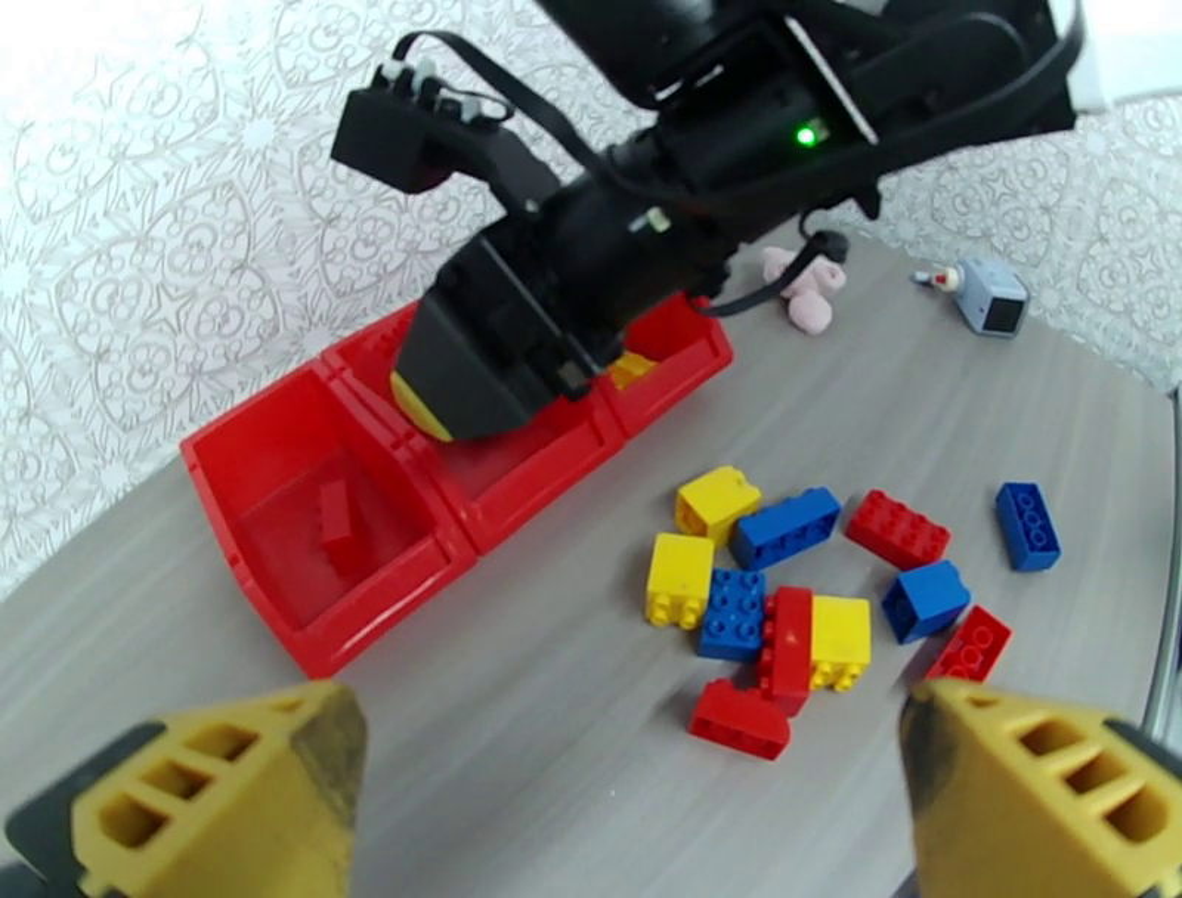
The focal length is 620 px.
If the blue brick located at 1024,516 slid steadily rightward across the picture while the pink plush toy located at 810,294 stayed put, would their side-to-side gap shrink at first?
no

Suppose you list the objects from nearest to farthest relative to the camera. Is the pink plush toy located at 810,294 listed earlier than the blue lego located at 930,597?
no

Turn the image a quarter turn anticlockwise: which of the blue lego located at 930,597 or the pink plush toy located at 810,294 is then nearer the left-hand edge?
the pink plush toy

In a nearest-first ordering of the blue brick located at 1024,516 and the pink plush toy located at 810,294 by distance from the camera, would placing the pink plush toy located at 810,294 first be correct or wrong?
wrong

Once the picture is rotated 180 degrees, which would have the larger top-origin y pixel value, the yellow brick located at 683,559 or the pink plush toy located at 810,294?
the pink plush toy

